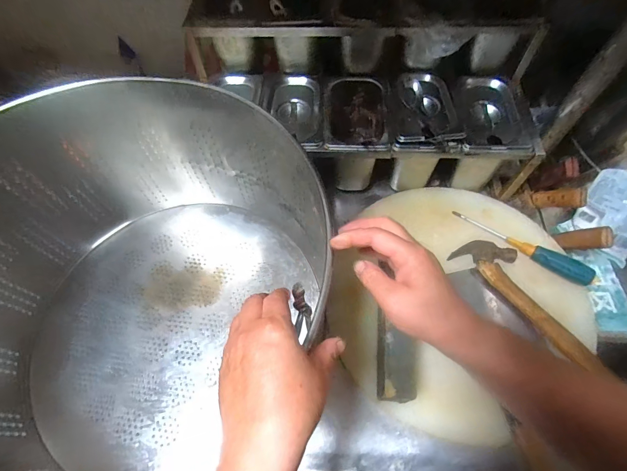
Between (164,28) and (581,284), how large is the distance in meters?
0.93

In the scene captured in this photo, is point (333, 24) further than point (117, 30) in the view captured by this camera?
No

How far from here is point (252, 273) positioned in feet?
2.01

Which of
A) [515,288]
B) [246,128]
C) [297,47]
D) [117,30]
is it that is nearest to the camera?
[246,128]

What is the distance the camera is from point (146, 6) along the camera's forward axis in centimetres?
71.2

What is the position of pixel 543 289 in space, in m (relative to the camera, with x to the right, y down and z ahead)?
(0.372, 0.088, 0.553)

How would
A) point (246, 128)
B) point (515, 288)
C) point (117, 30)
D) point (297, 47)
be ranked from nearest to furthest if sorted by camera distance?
point (246, 128) < point (515, 288) < point (297, 47) < point (117, 30)

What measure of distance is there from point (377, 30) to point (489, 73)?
0.716 feet

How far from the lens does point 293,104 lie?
0.61 meters

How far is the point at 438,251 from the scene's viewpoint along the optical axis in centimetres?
58.8

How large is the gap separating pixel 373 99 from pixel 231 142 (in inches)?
11.72

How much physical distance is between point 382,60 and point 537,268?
0.44 m

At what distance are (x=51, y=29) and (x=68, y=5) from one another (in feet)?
0.28

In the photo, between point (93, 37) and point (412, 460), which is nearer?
point (412, 460)

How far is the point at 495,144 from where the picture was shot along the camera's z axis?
21.49 inches

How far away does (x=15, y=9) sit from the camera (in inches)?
30.36

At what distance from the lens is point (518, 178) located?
0.59 m

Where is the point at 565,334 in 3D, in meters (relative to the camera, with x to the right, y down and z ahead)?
(0.362, 0.143, 0.491)

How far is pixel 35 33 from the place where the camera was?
0.80 m

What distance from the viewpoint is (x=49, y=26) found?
78.9 cm

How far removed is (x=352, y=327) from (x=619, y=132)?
0.56 metres

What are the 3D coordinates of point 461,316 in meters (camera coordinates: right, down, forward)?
(0.114, 0.063, 0.264)
